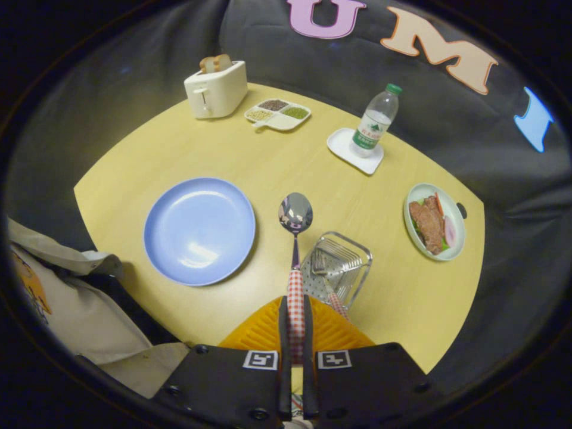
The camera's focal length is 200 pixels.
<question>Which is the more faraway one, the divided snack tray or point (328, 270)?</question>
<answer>divided snack tray</answer>
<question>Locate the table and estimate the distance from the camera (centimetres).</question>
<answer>(246, 161), 41.0 cm</answer>
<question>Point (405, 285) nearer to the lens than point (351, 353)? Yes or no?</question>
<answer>No.</answer>
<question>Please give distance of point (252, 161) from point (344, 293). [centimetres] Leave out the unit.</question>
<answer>34.8</answer>
